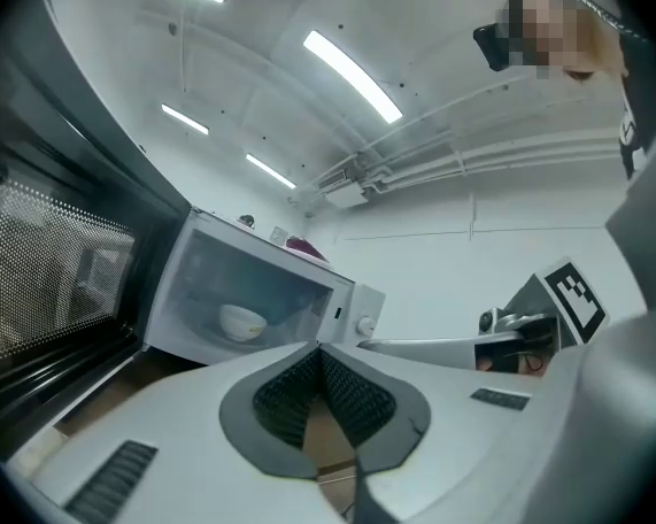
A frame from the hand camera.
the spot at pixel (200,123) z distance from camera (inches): 89.7
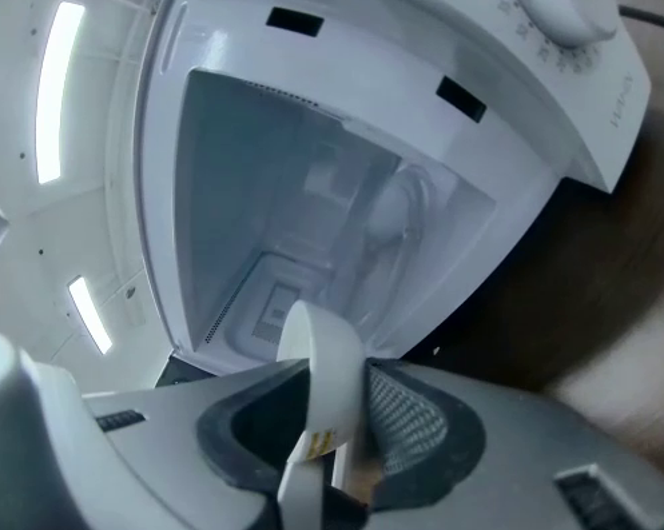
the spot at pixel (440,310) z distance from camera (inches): 5.3
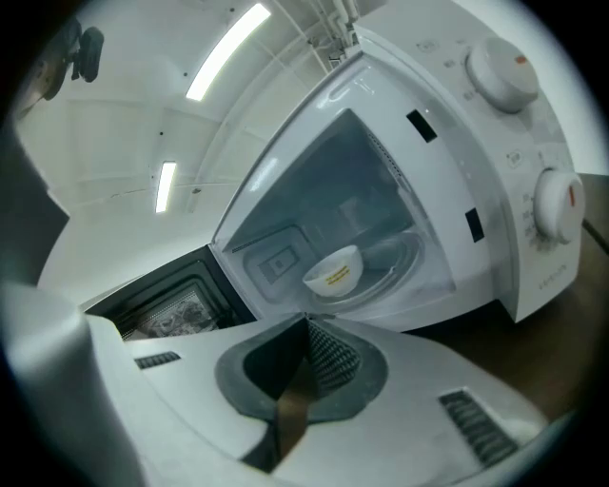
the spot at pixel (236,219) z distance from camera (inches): 7.3
